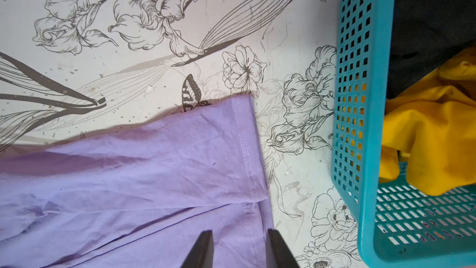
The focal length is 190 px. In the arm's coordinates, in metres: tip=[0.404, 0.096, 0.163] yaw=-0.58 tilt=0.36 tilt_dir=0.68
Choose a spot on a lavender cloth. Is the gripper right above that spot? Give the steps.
Lavender cloth: at (95, 211)
Spot straight below the gripper: (228, 161)
Gap right in the picture ≈ -0.167 m
Gap up in the picture ≈ -0.057 m
Picture right, in the arm's axes = (cos(yaw), sin(yaw)) = (cos(-0.58), sin(-0.58)) = (0.836, -0.548)
Picture up, in the arm's axes = (-sin(yaw), cos(yaw)) = (0.548, 0.836)
Move = gap right × picture right + gap up × picture up = -0.167 × (0.836, -0.548) + (-0.057) × (0.548, 0.836) = (-0.171, 0.044) m
New position = tip + move = (0.404, 0.096) + (-0.171, 0.044) = (0.233, 0.140) m
Length of the move = √((-0.171)² + 0.044²) = 0.177 m
Lined up (within 0.02 m)? 0.177 ≥ 0.02, so no
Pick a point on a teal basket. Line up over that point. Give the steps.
Teal basket: at (420, 232)
Spot straight below the gripper: (228, 161)
Gap right in the picture ≈ 0.198 m
Gap up in the picture ≈ -0.056 m
Picture right, in the arm's axes = (cos(yaw), sin(yaw)) = (cos(-0.58), sin(-0.58)) = (0.836, -0.548)
Picture up, in the arm's axes = (-sin(yaw), cos(yaw)) = (0.548, 0.836)
Move = gap right × picture right + gap up × picture up = 0.198 × (0.836, -0.548) + (-0.056) × (0.548, 0.836) = (0.135, -0.155) m
New position = tip + move = (0.404, 0.096) + (0.135, -0.155) = (0.539, -0.059) m
Length of the move = √(0.135² + (-0.155)²) = 0.206 m
Lined up before the move (within 0.02 m)? 0.206 ≥ 0.02, so no
